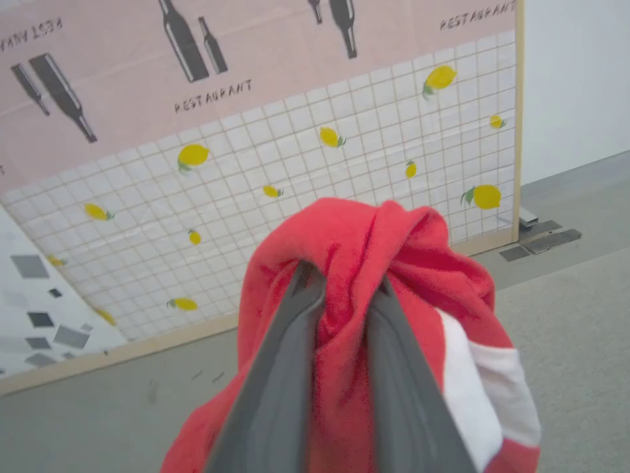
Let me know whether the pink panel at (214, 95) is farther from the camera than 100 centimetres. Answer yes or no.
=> no
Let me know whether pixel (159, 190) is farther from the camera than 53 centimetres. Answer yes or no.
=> yes
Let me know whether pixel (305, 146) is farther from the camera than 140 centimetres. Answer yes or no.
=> no
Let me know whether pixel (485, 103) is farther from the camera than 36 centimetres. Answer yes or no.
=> yes
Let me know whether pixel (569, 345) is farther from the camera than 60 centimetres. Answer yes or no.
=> no
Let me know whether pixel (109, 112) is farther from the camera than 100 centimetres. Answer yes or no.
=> no
